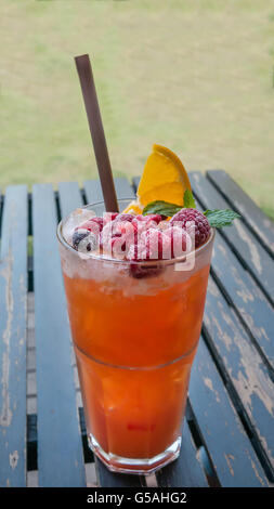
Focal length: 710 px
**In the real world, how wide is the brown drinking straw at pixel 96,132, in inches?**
0.3in

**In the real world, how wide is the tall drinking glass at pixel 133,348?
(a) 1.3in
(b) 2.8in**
(b)

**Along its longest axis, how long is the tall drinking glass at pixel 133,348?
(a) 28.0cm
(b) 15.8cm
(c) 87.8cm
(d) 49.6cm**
(b)

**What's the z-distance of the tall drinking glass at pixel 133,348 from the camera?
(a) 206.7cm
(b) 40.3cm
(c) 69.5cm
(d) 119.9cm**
(b)

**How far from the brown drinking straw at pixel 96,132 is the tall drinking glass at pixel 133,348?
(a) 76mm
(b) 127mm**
(b)

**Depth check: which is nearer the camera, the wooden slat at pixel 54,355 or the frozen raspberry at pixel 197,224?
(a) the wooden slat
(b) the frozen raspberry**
(b)

